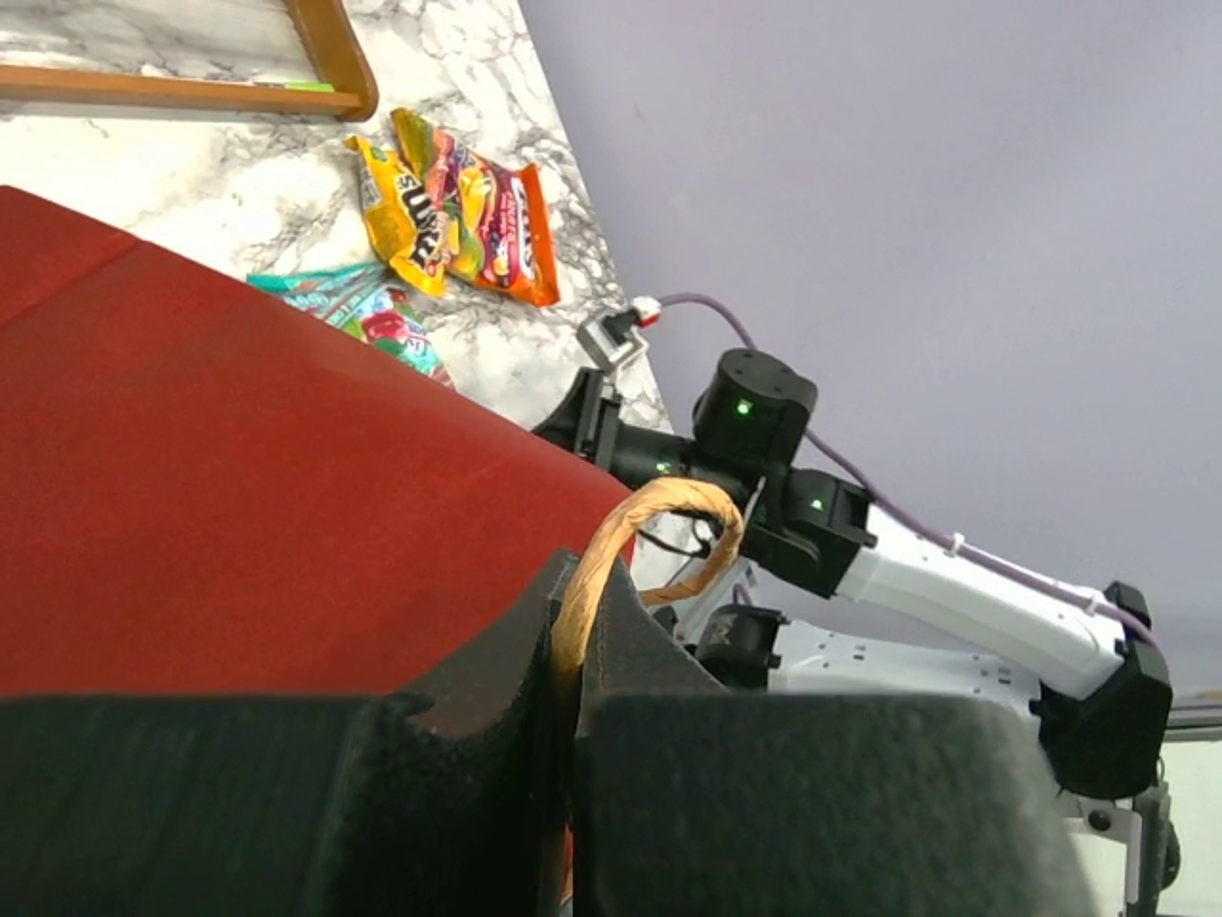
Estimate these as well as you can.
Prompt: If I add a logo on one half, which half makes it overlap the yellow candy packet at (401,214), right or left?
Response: Left

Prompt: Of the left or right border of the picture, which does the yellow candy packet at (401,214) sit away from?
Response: Right

